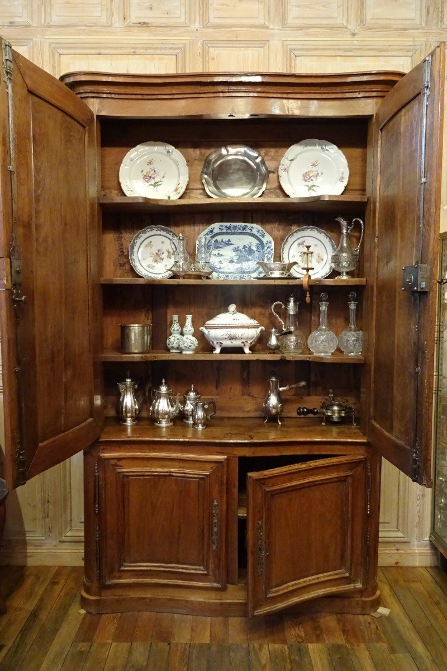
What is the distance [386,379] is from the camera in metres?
1.81

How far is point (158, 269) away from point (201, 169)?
0.51 meters

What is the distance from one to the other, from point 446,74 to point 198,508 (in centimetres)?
230

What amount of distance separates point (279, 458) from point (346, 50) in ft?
6.48

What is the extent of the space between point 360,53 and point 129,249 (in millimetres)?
1440

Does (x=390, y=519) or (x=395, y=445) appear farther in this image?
(x=390, y=519)

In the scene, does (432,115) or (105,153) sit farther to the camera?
(105,153)

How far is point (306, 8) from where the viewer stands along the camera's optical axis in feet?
7.39

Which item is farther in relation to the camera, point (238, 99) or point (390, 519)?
point (390, 519)

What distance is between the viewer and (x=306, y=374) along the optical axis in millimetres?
2322

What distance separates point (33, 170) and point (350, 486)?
1.72 m

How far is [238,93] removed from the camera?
197 centimetres

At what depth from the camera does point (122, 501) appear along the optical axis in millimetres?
2010

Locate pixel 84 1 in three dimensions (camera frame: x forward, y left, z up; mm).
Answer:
(2254, 664, 1587)

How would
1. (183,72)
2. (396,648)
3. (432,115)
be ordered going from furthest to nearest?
(183,72) → (396,648) → (432,115)

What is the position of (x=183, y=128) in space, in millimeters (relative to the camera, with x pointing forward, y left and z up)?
(2236, 189, 975)

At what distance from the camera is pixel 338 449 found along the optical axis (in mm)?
2014

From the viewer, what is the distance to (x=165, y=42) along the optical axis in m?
2.26

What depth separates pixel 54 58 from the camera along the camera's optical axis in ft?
7.42

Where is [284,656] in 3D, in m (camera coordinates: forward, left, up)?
(1.81, -0.23, -1.23)

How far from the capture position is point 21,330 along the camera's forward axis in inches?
59.4

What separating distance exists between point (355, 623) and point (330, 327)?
4.25 feet

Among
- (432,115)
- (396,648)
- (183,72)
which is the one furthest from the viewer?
(183,72)
